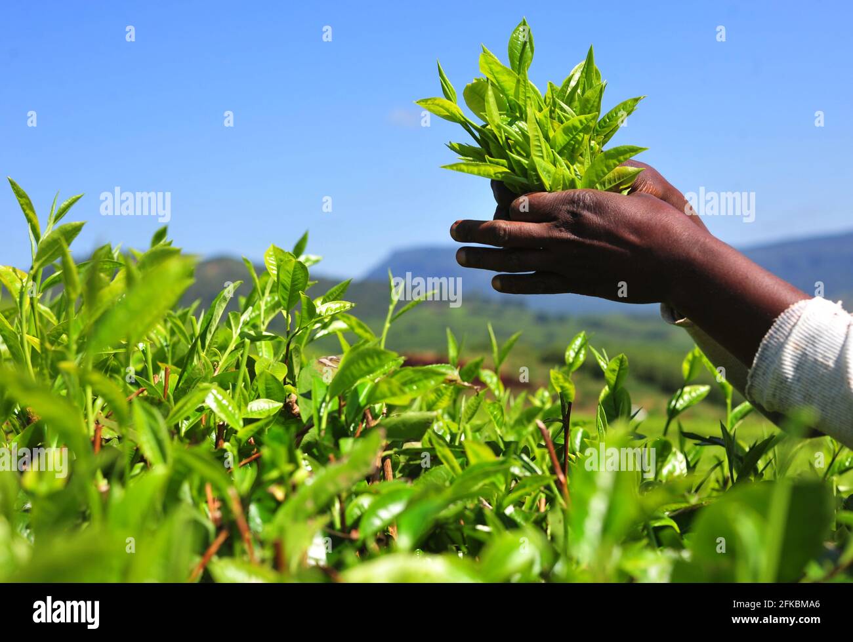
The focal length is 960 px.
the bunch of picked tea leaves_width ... 180 millimetres
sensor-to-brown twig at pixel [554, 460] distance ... 577 millimetres
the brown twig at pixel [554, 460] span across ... 5 millimetres
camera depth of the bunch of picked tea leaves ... 713 millimetres
